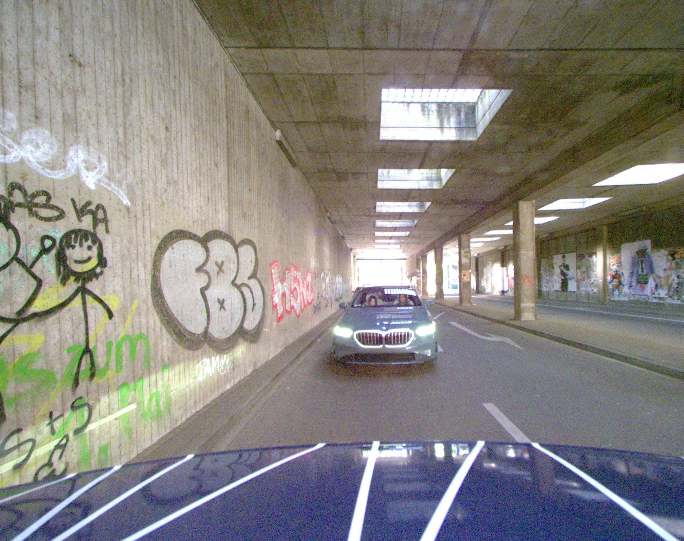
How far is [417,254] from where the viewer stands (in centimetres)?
3458

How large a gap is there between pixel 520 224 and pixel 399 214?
593cm

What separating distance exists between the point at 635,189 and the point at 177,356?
14.8m

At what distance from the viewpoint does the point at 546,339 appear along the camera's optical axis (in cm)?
727

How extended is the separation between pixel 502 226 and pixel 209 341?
18252 millimetres

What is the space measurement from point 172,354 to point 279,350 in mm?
3722

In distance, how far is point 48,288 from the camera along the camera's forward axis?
2277mm

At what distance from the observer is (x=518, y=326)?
30.6ft

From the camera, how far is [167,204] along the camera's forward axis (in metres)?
3.53

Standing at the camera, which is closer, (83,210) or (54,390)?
(54,390)

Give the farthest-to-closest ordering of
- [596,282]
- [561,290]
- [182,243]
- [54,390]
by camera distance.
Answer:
[561,290] → [596,282] → [182,243] → [54,390]

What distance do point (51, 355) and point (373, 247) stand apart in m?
27.6

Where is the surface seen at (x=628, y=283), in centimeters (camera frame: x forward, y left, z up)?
(1457, -1507, -64)

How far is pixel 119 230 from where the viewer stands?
2.88m

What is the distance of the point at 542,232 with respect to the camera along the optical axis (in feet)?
67.6

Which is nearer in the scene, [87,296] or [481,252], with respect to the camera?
[87,296]

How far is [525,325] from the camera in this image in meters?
9.48

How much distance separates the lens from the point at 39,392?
216 centimetres

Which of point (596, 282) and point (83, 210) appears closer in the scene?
point (83, 210)

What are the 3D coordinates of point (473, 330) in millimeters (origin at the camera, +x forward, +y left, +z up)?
(9857, -4436, -1992)

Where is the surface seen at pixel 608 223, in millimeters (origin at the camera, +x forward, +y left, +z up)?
(15779, -14878, 2620)

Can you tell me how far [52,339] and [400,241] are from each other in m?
24.8

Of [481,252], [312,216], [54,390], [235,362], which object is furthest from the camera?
[481,252]
